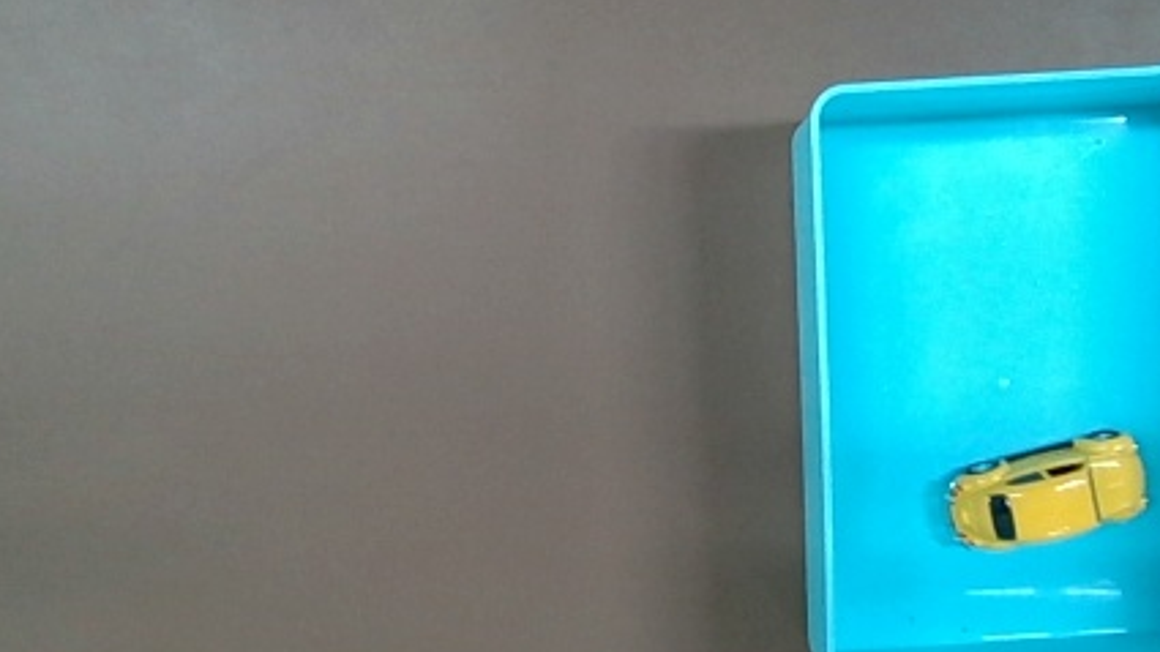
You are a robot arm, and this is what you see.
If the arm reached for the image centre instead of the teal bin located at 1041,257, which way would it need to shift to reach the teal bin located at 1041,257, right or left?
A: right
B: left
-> A
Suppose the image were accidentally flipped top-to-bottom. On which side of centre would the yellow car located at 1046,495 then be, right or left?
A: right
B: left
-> A
